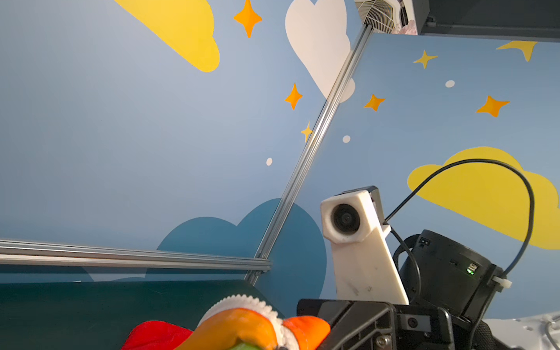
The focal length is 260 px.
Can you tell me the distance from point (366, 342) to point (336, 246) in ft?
0.222

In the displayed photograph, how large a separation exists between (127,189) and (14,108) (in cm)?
19.4

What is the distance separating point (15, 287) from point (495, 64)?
1.120 m

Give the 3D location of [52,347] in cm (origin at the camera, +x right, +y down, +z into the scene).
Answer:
(-32.8, 23.1, 33.8)

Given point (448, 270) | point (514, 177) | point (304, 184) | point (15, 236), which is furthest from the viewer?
point (304, 184)

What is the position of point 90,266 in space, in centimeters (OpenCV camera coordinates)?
(-34.4, 15.5, 44.6)

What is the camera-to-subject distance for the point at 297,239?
84.0 cm

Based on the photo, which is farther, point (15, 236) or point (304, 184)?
point (304, 184)

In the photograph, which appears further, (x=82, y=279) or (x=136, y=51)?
(x=82, y=279)

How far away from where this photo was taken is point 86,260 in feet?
1.449

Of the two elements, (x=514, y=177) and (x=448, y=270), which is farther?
(x=514, y=177)

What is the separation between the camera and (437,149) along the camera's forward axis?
2.377 ft

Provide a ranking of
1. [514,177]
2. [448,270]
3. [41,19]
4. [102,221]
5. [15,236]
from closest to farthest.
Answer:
1. [448,270]
2. [41,19]
3. [15,236]
4. [102,221]
5. [514,177]

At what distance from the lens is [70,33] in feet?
1.256

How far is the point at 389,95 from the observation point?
0.832 meters

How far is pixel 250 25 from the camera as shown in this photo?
60.1cm

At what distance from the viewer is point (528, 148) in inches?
25.03

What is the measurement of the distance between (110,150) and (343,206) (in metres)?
0.448

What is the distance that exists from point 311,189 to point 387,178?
230mm

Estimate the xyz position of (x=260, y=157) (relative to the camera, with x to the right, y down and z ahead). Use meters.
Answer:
(-0.058, -0.041, 0.746)

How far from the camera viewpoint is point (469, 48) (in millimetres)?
765

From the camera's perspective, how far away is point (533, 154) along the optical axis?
0.629m

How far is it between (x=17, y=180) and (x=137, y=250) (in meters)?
0.226
